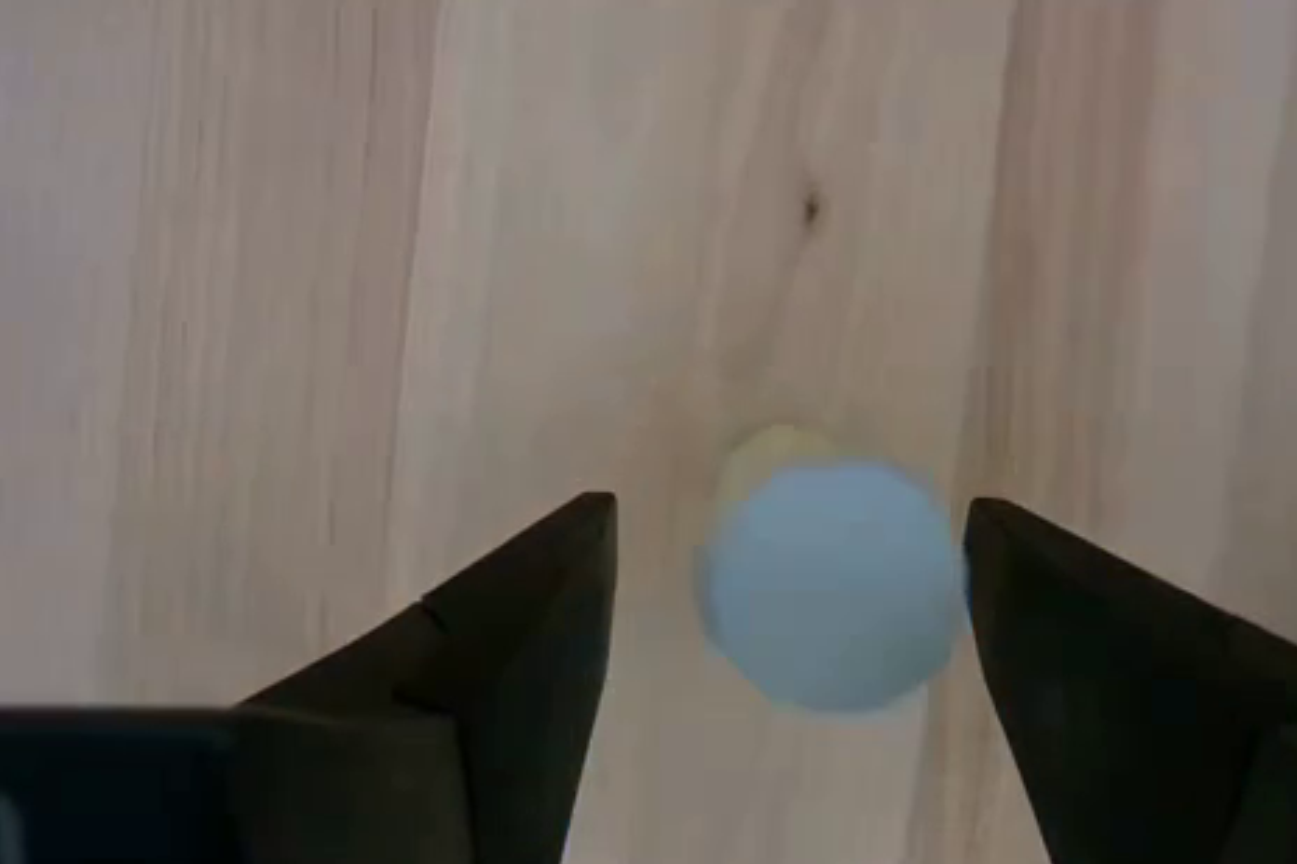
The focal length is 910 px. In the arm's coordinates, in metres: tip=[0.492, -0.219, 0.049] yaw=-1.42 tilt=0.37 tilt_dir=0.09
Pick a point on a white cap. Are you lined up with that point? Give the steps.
White cap: at (831, 582)
Going straight down, the gripper lands at: (796, 544)
Offset right in the picture ≈ 0.002 m
Offset up in the picture ≈ -0.002 m
Picture right, in the arm's axes = (cos(yaw), sin(yaw)) = (cos(-1.42), sin(-1.42)) = (0.150, -0.989)
Picture up, in the arm's axes = (-sin(yaw), cos(yaw)) = (0.989, 0.150)
Move = offset right · picture right + offset up · picture up = 0.002 · (0.150, -0.989) + (-0.002) · (0.989, 0.150) = (-0.002, -0.002) m
Goal = tip + move = (0.492, -0.219) + (-0.002, -0.002) = (0.490, -0.221) m
Distance to move = √((-0.002)² + (-0.002)²) = 0.003 m
Lined up (within 0.02 m)? 0.003 < 0.02, so yes
